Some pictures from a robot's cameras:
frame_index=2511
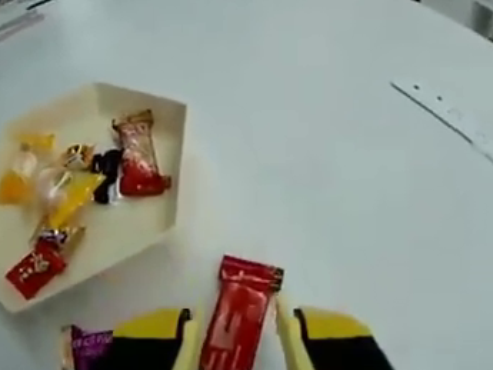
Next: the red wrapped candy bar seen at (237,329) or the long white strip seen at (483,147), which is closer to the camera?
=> red wrapped candy bar
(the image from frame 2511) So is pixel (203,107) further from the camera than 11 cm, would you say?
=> Yes
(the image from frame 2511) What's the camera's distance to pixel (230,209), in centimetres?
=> 20.8
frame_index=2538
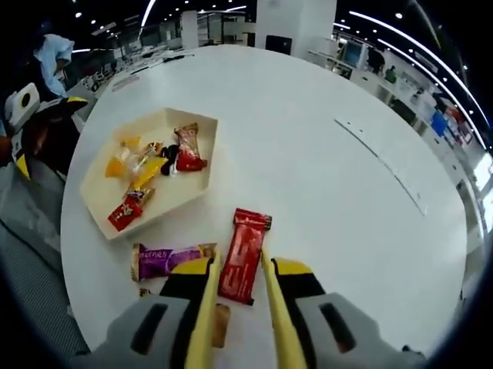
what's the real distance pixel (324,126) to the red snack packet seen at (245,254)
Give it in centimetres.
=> 27.2
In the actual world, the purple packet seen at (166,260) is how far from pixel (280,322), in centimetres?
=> 10.9
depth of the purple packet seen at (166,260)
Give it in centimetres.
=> 11.8
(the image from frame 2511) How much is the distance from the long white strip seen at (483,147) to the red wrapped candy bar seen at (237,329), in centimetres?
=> 31.8
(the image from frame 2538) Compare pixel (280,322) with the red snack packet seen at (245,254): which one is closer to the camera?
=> pixel (280,322)
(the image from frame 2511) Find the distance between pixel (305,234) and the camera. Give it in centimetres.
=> 19.6
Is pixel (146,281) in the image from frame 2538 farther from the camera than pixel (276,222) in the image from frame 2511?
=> No
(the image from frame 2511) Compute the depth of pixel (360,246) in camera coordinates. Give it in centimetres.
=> 19.0
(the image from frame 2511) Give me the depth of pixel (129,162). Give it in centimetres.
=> 20.5
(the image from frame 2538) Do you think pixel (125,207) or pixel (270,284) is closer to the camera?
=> pixel (270,284)
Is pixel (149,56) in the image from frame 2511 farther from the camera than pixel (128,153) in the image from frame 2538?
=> Yes
